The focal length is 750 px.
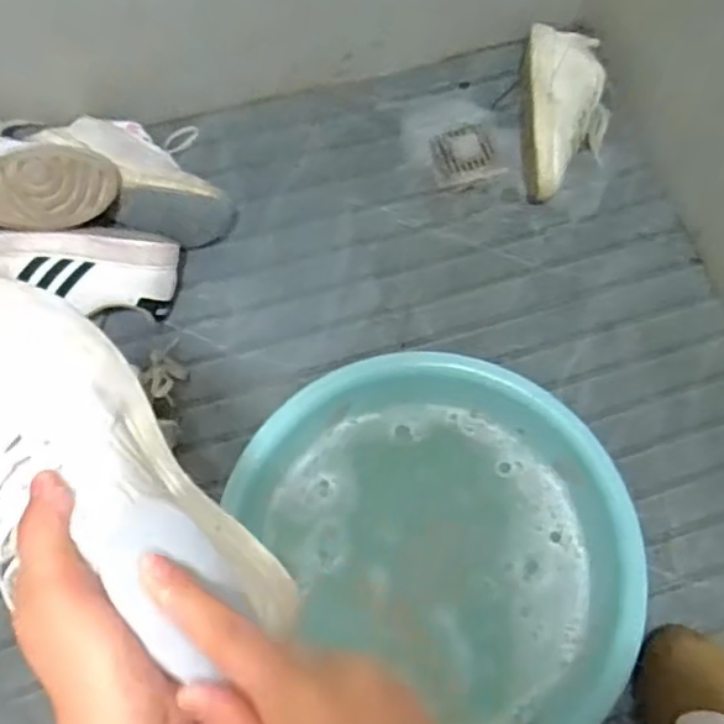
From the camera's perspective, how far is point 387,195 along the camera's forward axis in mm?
945

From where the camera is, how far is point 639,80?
0.933 meters

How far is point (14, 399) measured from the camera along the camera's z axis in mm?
366

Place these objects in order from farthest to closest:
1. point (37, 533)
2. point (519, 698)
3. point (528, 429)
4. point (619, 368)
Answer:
point (619, 368) → point (528, 429) → point (519, 698) → point (37, 533)

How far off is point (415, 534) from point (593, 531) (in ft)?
0.552

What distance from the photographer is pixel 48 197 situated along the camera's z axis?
811 mm

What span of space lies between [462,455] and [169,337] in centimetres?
35.8

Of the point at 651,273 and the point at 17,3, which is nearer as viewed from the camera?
the point at 17,3

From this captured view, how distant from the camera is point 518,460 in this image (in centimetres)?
75.3

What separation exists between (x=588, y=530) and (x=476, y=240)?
37.0 cm

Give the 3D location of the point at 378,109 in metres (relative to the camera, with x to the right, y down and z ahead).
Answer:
(0.022, -0.334, 0.989)

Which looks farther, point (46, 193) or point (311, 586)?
point (46, 193)

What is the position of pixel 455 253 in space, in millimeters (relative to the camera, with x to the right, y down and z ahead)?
(112, -130, 900)

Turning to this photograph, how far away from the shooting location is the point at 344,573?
0.710 m

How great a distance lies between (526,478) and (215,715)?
19.92 inches

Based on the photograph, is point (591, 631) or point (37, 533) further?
point (591, 631)

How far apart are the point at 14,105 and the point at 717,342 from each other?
871mm

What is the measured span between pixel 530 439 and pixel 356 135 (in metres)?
0.468

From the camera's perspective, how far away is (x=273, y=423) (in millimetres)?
701

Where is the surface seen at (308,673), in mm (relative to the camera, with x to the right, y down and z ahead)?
(-21, 120, 288)

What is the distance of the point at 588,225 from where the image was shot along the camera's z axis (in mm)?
917

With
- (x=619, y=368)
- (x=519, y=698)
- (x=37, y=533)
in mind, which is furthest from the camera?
(x=619, y=368)

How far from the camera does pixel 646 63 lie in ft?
3.035
